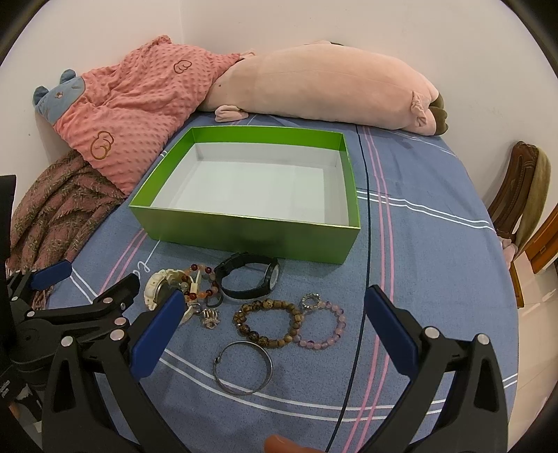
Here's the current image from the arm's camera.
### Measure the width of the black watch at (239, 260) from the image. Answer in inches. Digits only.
2.8

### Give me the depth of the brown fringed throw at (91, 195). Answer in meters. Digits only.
0.291

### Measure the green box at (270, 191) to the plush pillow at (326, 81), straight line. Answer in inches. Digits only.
12.8

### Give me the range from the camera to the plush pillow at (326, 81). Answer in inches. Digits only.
16.2

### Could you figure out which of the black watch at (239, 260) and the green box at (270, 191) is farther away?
green box

